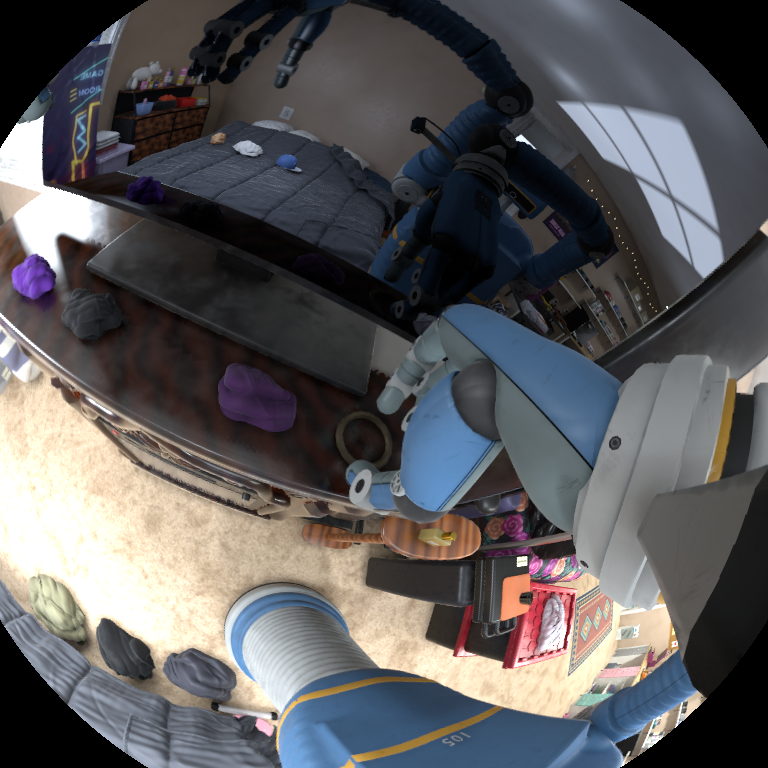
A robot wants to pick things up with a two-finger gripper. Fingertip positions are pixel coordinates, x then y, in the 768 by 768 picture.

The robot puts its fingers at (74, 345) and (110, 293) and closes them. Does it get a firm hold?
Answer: Yes

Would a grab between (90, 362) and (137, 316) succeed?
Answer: No

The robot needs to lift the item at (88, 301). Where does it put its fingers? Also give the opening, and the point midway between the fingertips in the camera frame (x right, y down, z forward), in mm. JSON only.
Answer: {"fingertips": [[70, 337], [115, 296]], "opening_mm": 70, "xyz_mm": [-298, -70, 156]}

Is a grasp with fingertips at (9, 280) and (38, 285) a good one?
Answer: No

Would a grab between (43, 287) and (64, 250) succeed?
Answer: No

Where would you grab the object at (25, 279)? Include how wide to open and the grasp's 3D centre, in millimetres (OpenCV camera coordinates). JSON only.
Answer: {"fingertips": [[11, 296], [53, 265]], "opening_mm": 71, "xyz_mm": [-415, -122, 97]}

